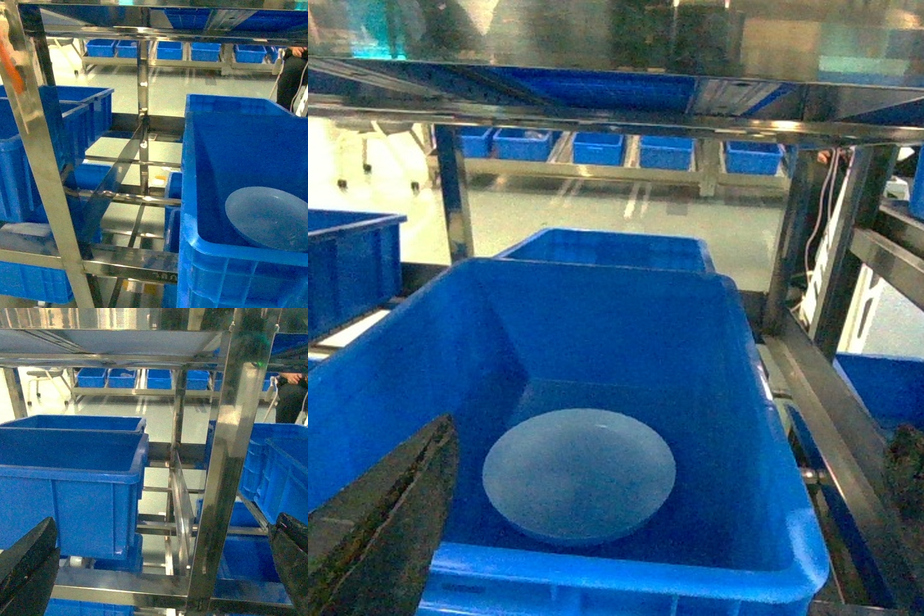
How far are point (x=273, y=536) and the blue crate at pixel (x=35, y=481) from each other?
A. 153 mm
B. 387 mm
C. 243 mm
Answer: B
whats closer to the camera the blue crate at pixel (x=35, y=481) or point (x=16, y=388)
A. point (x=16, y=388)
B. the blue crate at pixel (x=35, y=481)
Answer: B
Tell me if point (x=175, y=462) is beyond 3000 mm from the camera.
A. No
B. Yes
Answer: A
